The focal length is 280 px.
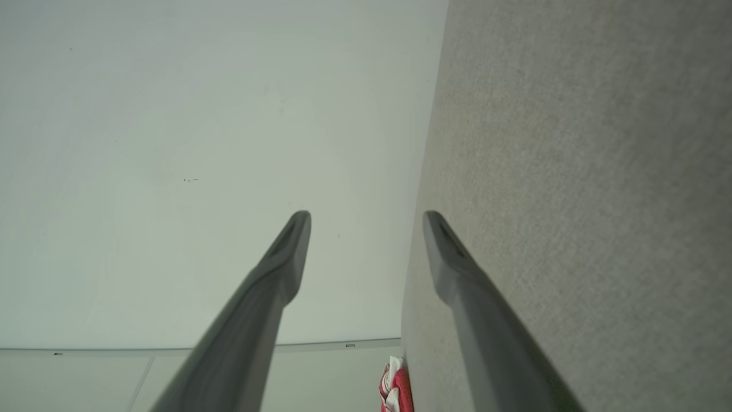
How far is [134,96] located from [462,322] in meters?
0.72

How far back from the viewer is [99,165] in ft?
2.05

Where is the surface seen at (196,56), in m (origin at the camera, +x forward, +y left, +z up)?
(0.500, 0.309, 0.271)

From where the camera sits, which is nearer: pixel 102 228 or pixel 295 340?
pixel 102 228

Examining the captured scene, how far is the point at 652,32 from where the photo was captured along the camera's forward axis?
9.9cm

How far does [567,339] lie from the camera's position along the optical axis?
148 mm

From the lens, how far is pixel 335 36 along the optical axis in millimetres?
490

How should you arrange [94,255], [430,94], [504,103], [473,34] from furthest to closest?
[94,255] > [430,94] > [473,34] > [504,103]

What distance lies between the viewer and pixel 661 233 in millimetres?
101

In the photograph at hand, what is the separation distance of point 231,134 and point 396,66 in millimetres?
369

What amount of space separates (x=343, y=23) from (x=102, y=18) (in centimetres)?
42.4

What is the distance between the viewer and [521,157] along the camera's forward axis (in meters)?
0.18

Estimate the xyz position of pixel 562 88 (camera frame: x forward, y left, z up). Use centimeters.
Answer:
(14.2, -10.4, 6.0)

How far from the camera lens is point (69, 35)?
1.536 feet

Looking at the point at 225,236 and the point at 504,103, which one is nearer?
the point at 504,103

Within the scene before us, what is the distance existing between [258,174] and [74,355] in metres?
1.14

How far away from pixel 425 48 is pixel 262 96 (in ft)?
1.07

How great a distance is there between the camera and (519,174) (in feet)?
0.59

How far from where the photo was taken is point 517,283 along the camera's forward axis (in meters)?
0.19

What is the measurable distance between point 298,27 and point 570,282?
21.02 inches

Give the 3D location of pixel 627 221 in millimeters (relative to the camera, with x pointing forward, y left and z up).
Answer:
(114, -112, -8)

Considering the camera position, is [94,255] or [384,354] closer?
[94,255]

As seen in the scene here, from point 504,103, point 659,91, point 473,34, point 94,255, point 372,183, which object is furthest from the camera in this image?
point 94,255
